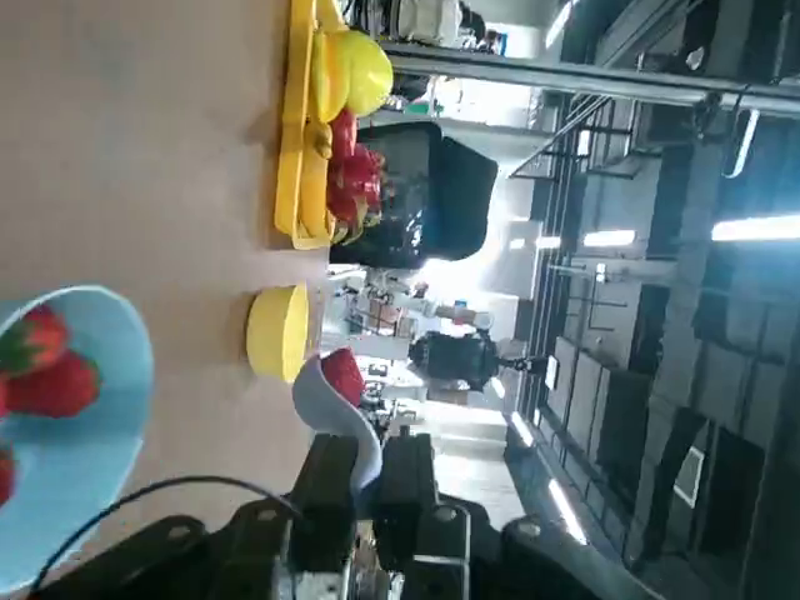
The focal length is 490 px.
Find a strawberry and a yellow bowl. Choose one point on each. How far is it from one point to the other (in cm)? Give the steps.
Strawberry: pixel (59, 390), depth ≈ 21.4 cm
Yellow bowl: pixel (279, 311), depth ≈ 52.6 cm
Difference in the image plane ≈ 3.6 cm
Depth difference = 52.6 - 21.4 = 31.2 cm
Distance = √(difference in the image plane² + depth difference²) = √(3.6² + 31.2²) = 31.4 cm
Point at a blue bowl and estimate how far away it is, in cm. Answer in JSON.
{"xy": [76, 461], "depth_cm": 23.8}
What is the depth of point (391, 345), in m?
2.612
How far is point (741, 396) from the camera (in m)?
3.559
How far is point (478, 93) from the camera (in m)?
6.358
